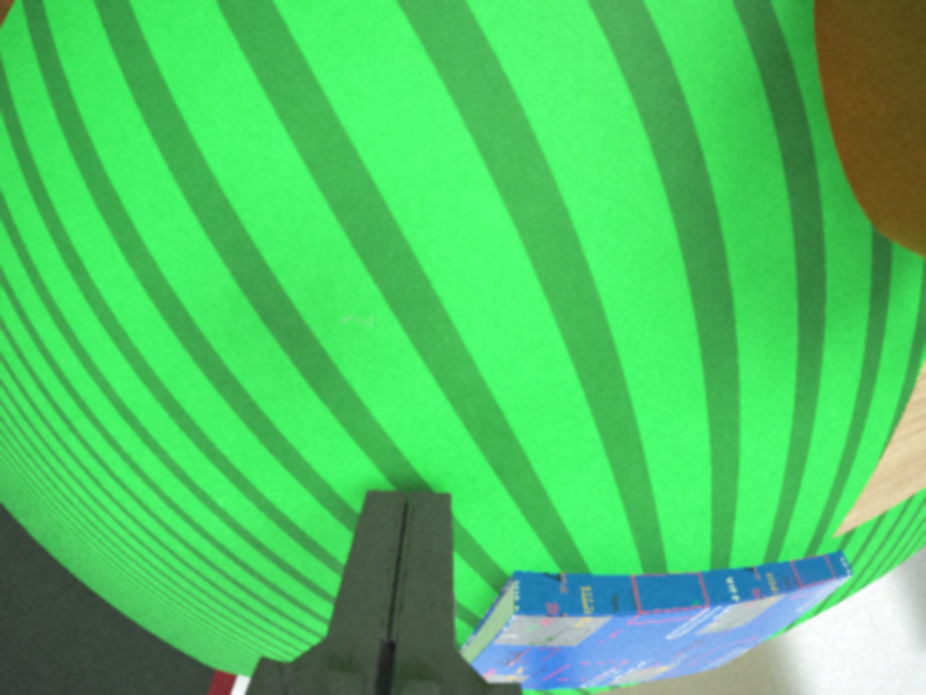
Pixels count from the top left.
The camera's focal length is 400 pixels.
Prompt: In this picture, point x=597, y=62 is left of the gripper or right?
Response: right

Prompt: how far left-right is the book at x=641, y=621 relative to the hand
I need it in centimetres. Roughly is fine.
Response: right: 8

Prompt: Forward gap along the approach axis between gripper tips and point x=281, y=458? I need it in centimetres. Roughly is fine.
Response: 1

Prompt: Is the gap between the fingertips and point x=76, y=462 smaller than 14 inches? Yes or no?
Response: Yes.

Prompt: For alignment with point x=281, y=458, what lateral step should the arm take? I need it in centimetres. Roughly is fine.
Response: left: 4

